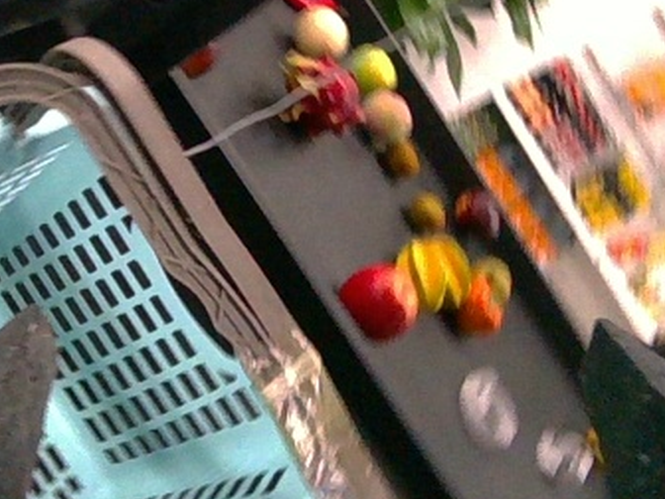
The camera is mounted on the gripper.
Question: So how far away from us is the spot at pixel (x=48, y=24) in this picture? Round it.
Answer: ~65 cm.

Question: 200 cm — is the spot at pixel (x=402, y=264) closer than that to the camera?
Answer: Yes.

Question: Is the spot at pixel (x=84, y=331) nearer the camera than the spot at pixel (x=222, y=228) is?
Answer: No.

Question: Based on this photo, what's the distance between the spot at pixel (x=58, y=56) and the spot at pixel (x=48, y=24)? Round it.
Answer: ~42 cm.

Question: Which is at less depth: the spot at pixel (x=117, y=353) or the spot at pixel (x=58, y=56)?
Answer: The spot at pixel (x=58, y=56).

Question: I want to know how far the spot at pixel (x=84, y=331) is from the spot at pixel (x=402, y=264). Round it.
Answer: ~72 cm.

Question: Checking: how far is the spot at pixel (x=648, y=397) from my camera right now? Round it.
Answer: ~9 cm.

